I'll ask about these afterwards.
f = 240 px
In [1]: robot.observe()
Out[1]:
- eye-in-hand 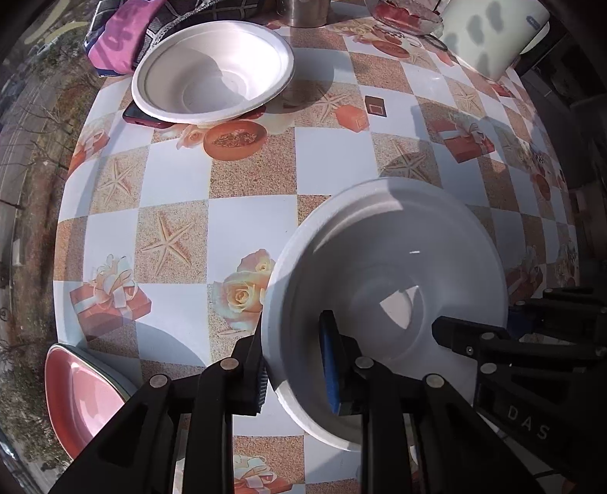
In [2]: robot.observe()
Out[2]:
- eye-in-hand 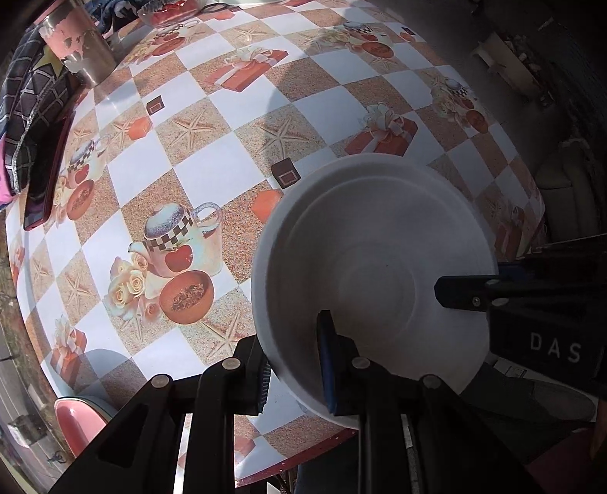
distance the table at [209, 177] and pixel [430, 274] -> approximately 7.4 inches
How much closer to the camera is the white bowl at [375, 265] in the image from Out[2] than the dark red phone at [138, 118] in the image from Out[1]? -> 1.1 inches
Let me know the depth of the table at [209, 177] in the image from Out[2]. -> approximately 7.6 inches
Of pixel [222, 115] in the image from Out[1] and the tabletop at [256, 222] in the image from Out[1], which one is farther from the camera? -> the tabletop at [256, 222] in the image from Out[1]
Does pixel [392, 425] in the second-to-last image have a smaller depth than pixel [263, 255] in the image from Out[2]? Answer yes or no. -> yes
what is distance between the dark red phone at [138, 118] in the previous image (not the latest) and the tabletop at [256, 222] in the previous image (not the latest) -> approximately 6.5 inches
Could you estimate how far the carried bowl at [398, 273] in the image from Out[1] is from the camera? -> approximately 5.3 inches
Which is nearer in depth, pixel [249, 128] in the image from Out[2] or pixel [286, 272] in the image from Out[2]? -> pixel [286, 272] in the image from Out[2]
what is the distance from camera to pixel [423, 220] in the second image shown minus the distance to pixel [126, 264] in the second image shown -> approximately -2.0 inches
